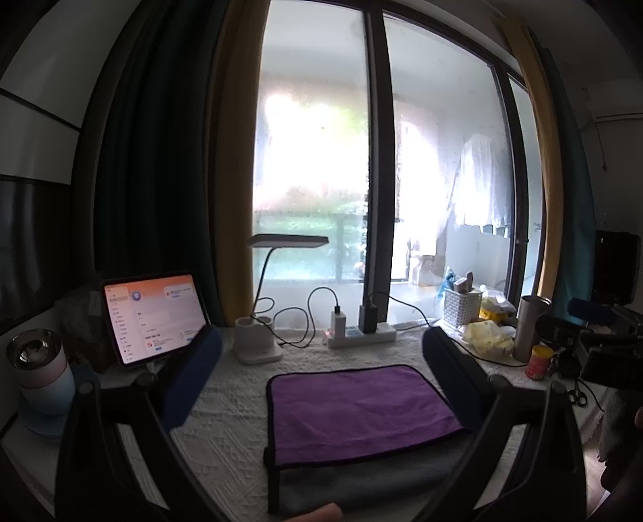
Q: Which one is farther, camera-wise: point (156, 201) or point (182, 414)? Answer in a sentence.
A: Point (156, 201) is the more distant one.
Q: Where along the depth axis is point (226, 119), counting from the camera? I need it in cm. Answer in a sentence.
A: I'd estimate 49 centimeters.
Q: Which one is less deep in the scene, point (220, 263) or point (490, 122)? Answer in a sentence.
A: Point (220, 263) is nearer the lens.
Q: Find which of point (160, 236) and point (483, 188) lies farther from the camera. Answer in a sentence.
A: The more distant is point (483, 188).
Q: Judging from the image, how far is point (156, 201) from point (226, 119)? I need it in cm. Tell me briefly.
A: ~26 centimeters
Q: Judging from the image, how far is point (182, 414) from point (490, 122)? I need it in cm. Tell me briefly.
A: Roughly 141 centimeters.
